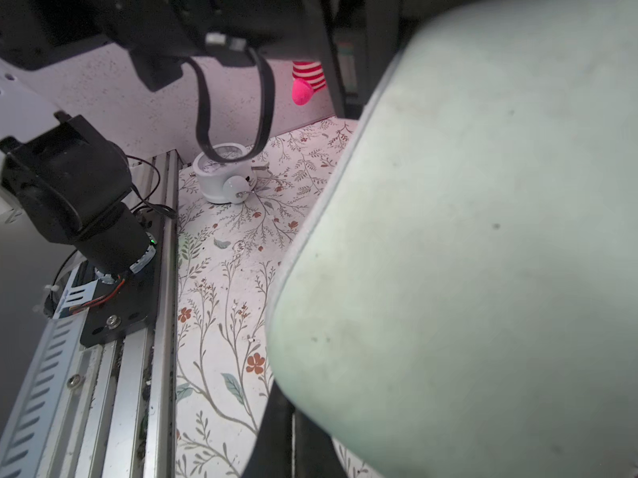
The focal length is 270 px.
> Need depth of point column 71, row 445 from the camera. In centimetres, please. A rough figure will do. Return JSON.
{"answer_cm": 19}
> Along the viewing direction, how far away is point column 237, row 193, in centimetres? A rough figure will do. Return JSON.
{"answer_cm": 35}
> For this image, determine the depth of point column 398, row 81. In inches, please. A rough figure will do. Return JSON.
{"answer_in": 3}
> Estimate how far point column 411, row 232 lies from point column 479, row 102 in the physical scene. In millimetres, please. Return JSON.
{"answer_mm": 32}
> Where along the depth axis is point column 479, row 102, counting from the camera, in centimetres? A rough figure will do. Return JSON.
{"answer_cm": 6}
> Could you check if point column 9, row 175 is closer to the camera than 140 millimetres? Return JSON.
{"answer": false}
